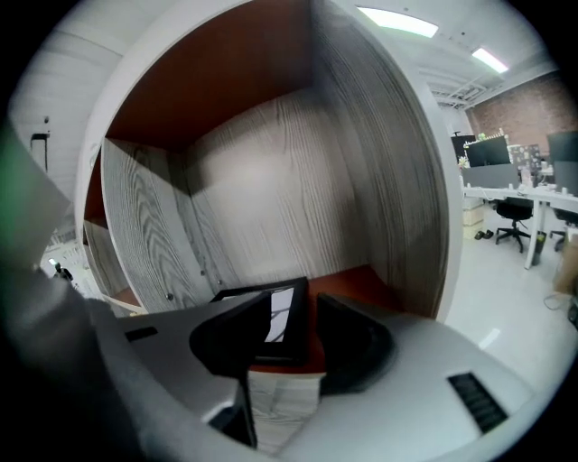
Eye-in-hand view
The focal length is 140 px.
[request] camera distance: the spot at <216, 289> less than the spot at <240, 130>? Answer yes or no.
[reply] No
[request] The spot at <238, 156> is how far from the camera? Report lengths in m.
[reply] 0.17
[request] What's the additional depth of the spot at <355, 221> compared with the spot at <362, 176>? Report lengths in m.
[reply] 0.04
[request] Find the real distance, not the image one, between the spot at <238, 156> and the spot at <362, 176>. Report lengths in m.
[reply] 0.16
[request] Camera distance of the spot at <307, 154>? Report lengths in m.
[reply] 0.16
[request] Quick one: depth of the spot at <238, 107>? Report lengths in m.
[reply] 0.14
